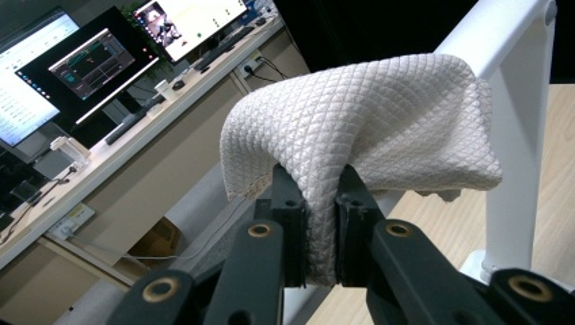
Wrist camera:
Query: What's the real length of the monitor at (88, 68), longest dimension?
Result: Taking its longest dimension, the monitor at (88, 68) measures about 0.610 metres.
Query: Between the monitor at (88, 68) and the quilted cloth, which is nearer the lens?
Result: Between the monitor at (88, 68) and the quilted cloth, the nearer to the camera turns out to be the quilted cloth.
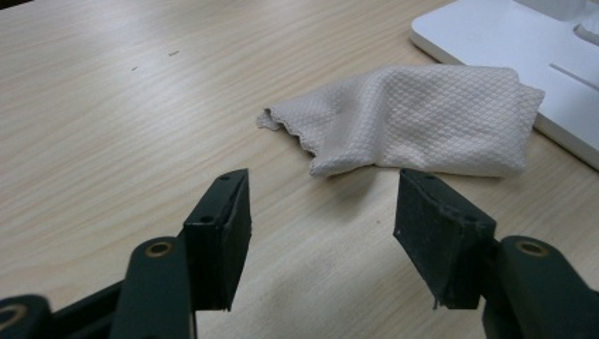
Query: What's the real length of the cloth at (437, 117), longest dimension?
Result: Taking its longest dimension, the cloth at (437, 117) measures about 0.155 metres.
